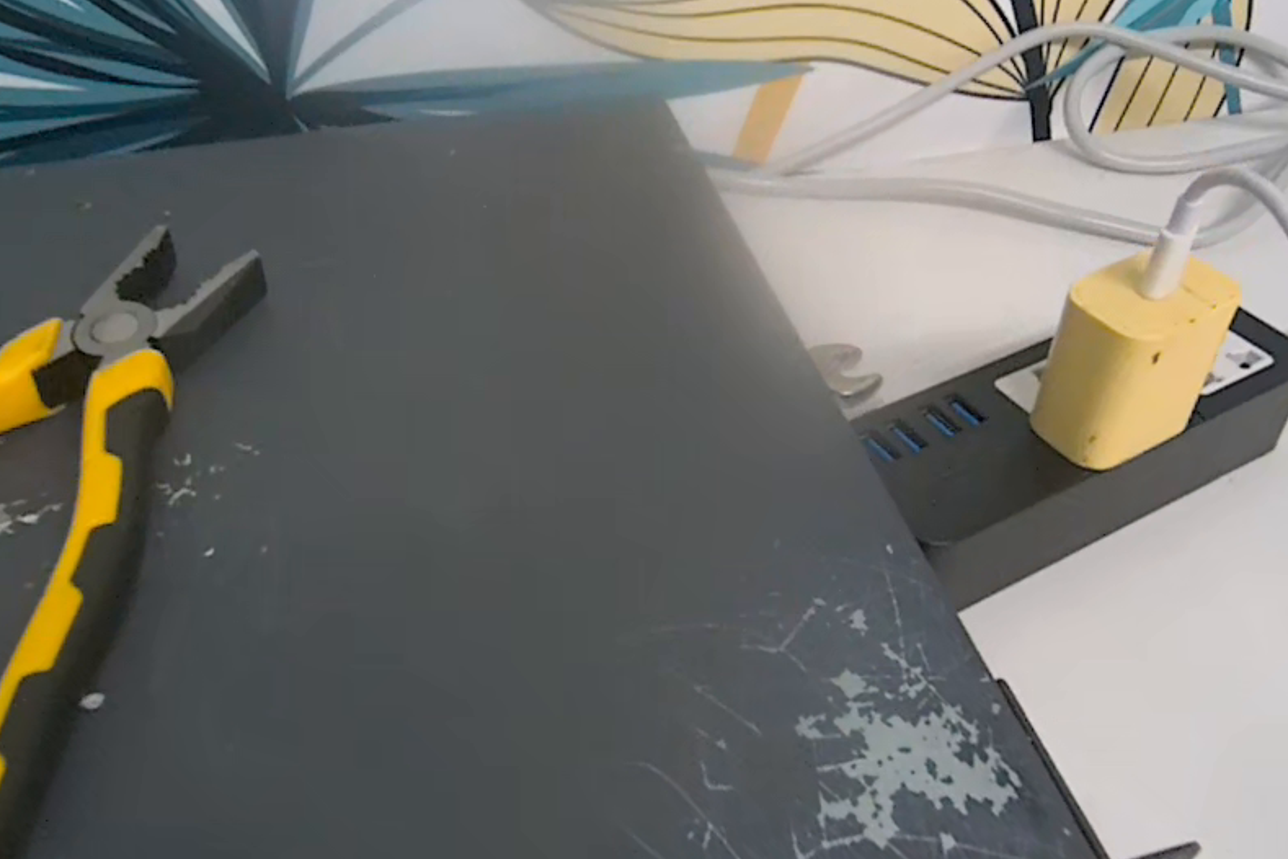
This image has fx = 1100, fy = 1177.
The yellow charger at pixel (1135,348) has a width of 4.3 centimeters.
